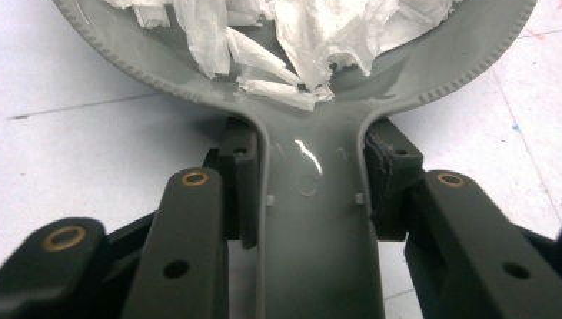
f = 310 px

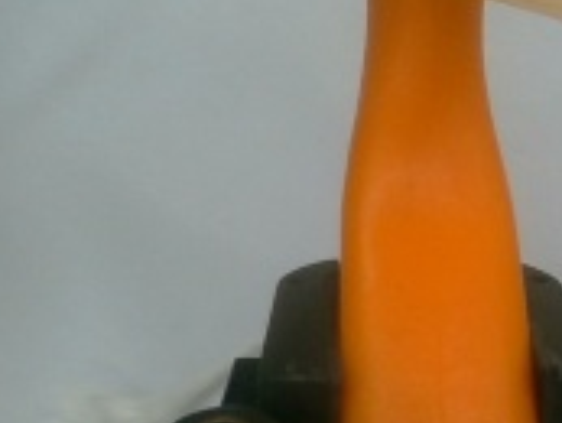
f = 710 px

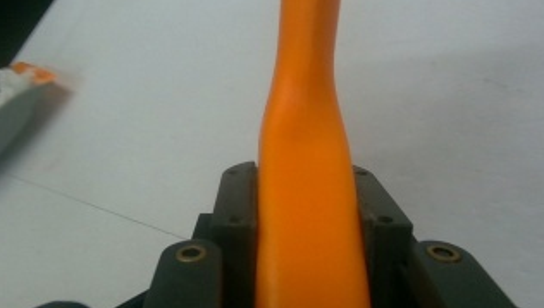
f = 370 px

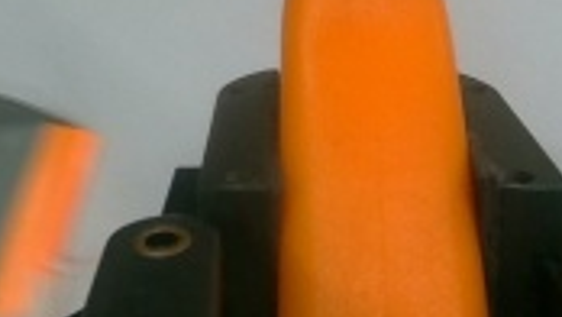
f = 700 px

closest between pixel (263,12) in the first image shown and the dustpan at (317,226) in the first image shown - the dustpan at (317,226) in the first image shown
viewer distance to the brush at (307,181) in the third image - 8.8 centimeters
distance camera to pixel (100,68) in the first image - 11.7 centimeters
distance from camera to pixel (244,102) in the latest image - 9.9 centimeters
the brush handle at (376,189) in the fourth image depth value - 8.2 centimeters
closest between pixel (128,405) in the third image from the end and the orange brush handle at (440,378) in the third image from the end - the orange brush handle at (440,378) in the third image from the end
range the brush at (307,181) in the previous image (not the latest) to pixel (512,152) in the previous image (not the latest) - 7.4 centimeters
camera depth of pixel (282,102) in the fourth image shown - 9.4 centimeters
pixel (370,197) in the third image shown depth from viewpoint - 8.9 centimeters
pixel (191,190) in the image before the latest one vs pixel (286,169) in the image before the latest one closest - pixel (286,169) in the image before the latest one
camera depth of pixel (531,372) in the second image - 8.0 centimeters
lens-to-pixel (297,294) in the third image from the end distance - 9.7 centimeters
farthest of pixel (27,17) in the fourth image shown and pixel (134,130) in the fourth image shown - pixel (27,17) in the fourth image shown
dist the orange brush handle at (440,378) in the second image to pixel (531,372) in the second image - 1.1 centimeters
